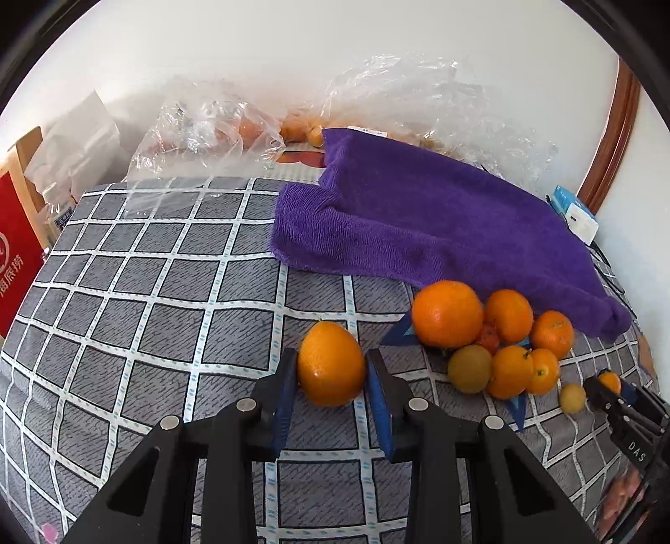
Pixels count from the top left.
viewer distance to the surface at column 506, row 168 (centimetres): 34.3
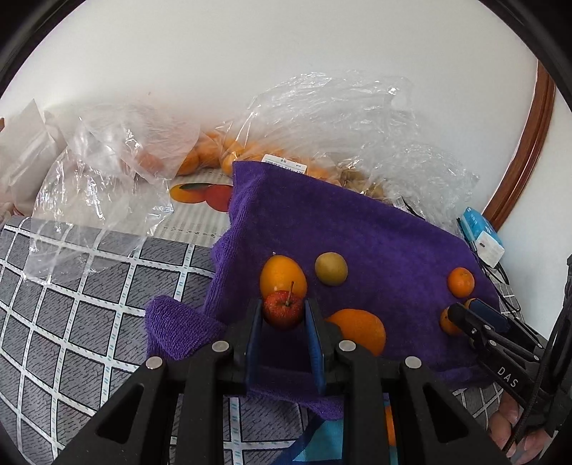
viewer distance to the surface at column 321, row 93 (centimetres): 23.5
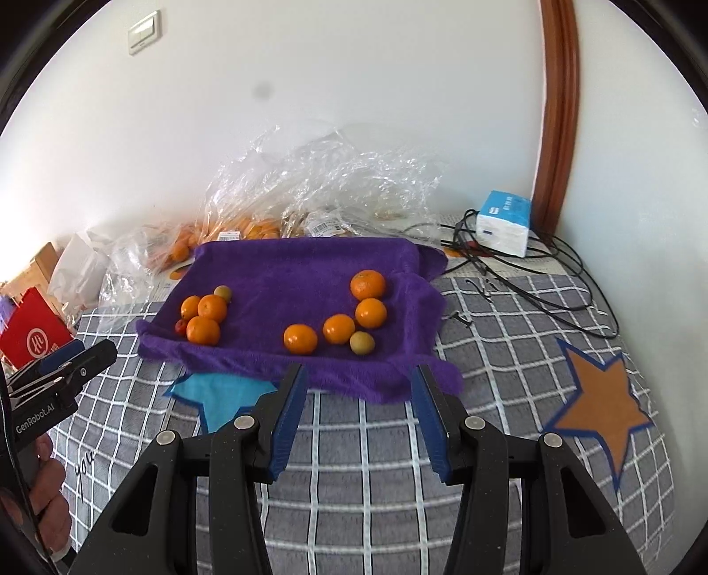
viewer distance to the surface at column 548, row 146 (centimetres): 38.4
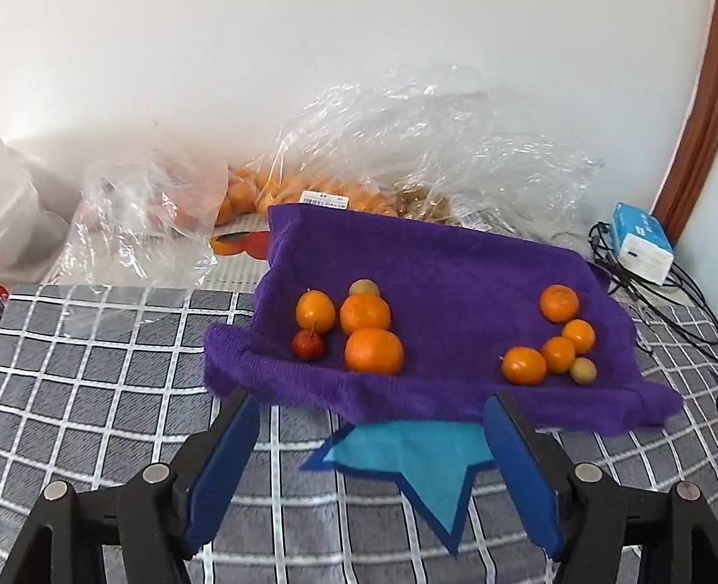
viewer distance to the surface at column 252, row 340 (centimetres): 24.6
